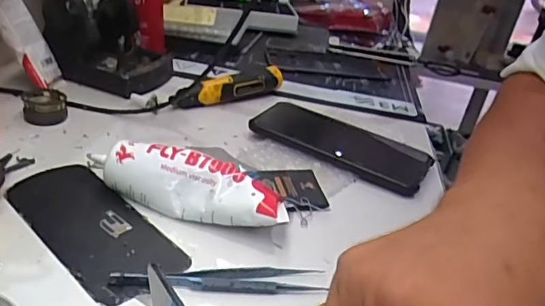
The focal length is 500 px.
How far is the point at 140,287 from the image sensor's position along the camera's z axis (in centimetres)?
29.3

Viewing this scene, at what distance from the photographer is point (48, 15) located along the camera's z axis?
0.500 meters

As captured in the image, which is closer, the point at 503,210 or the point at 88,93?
the point at 503,210

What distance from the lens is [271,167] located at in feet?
1.429

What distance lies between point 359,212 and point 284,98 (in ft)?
0.721

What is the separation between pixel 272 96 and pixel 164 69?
0.429 feet

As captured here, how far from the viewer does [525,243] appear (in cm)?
23.6

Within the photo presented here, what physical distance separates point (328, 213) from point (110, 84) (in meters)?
0.285

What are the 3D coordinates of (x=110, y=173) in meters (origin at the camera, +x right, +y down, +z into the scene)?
(-0.121, 0.015, 0.366)

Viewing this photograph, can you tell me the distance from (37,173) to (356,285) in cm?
27.0

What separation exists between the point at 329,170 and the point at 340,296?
0.216 metres

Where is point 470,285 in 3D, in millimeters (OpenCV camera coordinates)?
(79, 53, 208)

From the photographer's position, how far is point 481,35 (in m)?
1.619

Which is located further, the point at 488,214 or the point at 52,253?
the point at 52,253

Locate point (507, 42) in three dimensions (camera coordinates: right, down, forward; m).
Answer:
(0.702, -0.332, 1.585)

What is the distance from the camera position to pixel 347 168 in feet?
1.497

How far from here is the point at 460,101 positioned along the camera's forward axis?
2315mm

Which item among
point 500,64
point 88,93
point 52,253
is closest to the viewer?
point 52,253

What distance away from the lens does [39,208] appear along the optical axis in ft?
1.112

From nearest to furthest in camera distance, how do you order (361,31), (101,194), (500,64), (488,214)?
(488,214)
(101,194)
(361,31)
(500,64)

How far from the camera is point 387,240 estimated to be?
0.250 meters

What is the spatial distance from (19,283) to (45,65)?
286mm

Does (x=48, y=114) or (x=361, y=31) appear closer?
(x=48, y=114)
